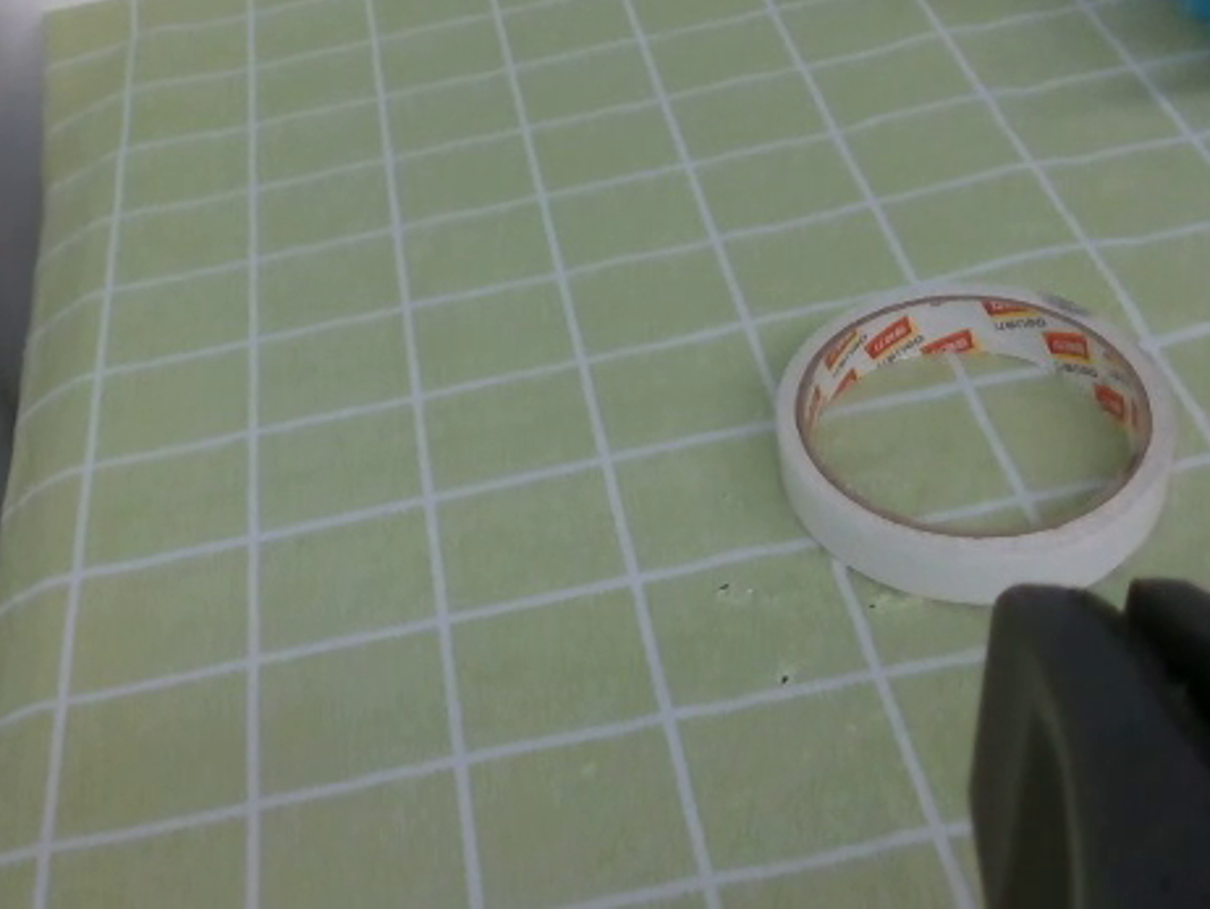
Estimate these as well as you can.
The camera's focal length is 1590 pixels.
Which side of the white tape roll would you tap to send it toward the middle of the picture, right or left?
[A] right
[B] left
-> [A]
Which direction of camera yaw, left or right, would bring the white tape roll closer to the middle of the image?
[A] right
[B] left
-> [A]
